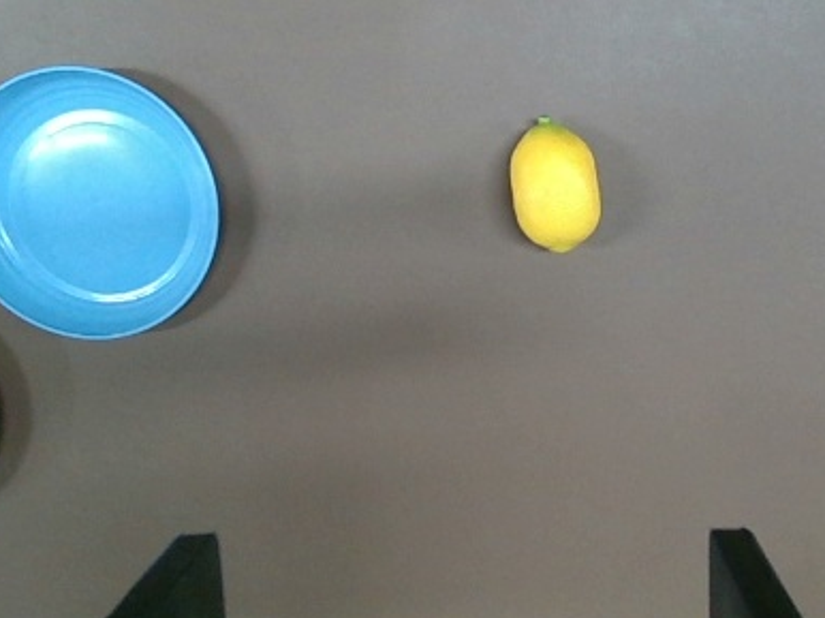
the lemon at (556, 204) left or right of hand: right
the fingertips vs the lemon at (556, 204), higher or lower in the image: lower
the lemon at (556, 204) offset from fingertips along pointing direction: 38.9 centimetres
